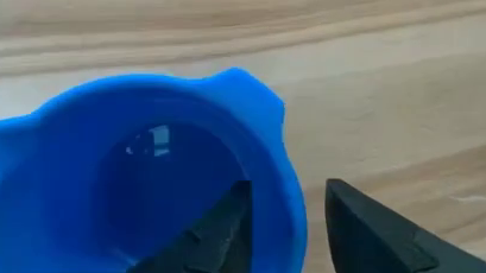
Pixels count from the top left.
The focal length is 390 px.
the dark blue cup seen at [137, 188] separation from fingertips	5.1cm.
